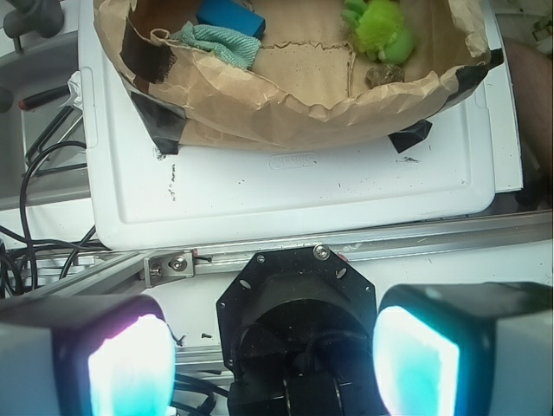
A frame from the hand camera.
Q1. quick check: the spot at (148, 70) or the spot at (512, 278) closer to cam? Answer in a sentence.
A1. Out of the spot at (148, 70) and the spot at (512, 278), closest to the camera is the spot at (148, 70).

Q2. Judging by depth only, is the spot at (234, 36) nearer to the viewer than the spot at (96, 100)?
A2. Yep

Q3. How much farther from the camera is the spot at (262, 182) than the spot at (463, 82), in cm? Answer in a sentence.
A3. The depth gap between the spot at (463, 82) and the farther spot at (262, 182) is 14.4cm.

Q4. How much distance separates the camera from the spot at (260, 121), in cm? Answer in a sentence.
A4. From the viewpoint of this photo, the spot at (260, 121) is 16.9cm away.

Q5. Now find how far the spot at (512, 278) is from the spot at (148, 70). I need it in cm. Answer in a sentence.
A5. The distance from the spot at (148, 70) to the spot at (512, 278) is 39.8cm.

